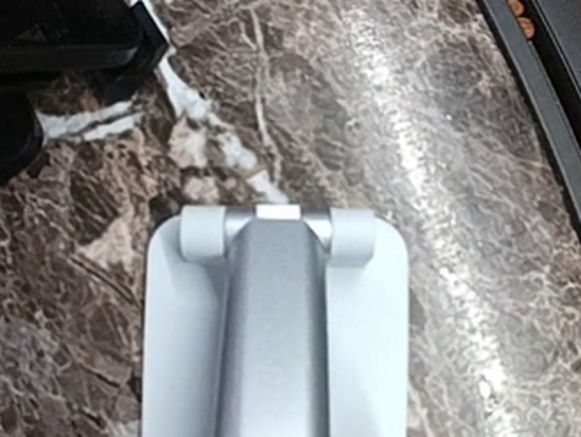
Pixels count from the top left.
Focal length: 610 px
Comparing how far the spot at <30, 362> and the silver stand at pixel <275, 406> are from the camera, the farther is the spot at <30, 362>.
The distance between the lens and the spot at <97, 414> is 15.0 centimeters.
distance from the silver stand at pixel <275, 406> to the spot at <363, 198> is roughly 7.1 centimeters
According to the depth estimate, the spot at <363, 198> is 16.1 centimeters from the camera.
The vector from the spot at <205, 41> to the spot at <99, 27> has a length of 3.8 centimeters.
